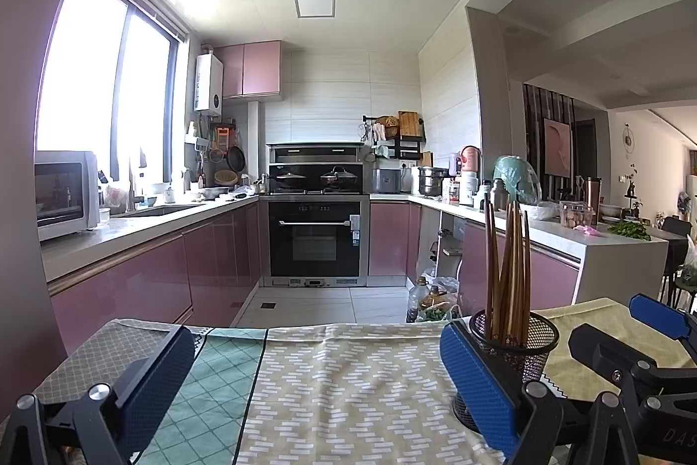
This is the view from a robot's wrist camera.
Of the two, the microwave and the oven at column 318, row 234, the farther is the oven.
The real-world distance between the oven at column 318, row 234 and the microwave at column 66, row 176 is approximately 2.04 m.
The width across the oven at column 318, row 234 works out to 0.83 m.
